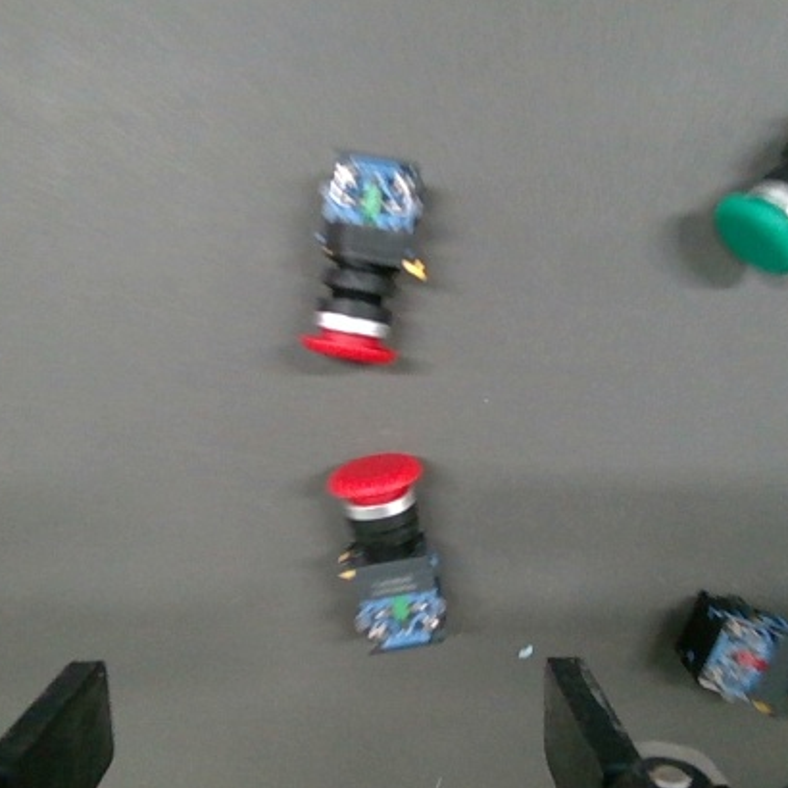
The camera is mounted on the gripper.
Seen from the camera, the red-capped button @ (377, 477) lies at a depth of 11.8 in.
